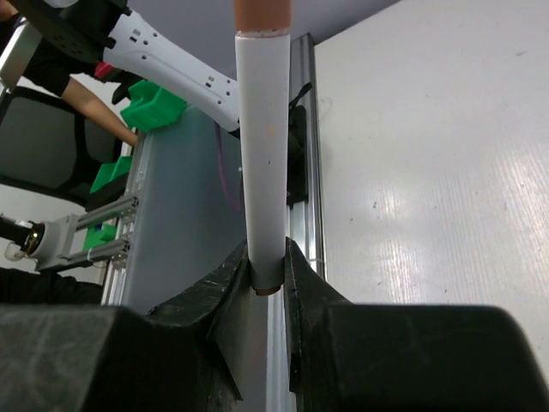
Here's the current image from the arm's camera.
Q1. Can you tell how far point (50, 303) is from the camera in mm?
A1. About 881 millimeters.

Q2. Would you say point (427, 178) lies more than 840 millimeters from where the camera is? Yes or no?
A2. No

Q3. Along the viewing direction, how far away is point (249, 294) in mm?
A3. Close to 116 millimeters.

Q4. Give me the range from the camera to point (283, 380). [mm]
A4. Maybe 472 millimeters.

